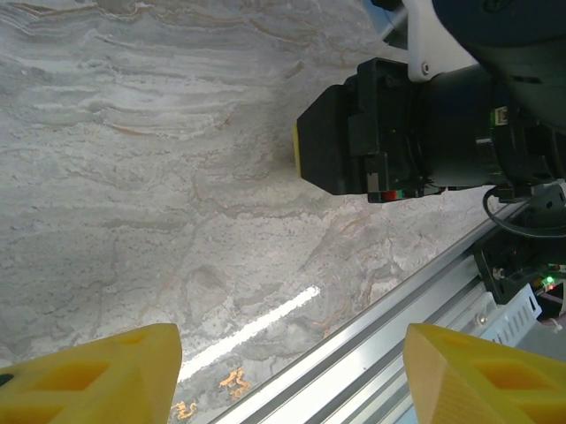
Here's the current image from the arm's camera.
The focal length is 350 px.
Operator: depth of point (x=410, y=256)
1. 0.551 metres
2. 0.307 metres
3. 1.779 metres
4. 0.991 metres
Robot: 2
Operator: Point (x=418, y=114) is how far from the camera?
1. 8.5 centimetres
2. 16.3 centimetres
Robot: 2
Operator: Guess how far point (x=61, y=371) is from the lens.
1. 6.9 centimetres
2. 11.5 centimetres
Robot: 1
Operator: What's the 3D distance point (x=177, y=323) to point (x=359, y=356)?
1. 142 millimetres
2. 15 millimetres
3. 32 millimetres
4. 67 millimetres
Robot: 1
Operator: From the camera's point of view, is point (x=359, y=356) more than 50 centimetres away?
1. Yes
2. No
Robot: 2
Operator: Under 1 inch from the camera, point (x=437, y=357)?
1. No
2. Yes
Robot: 1
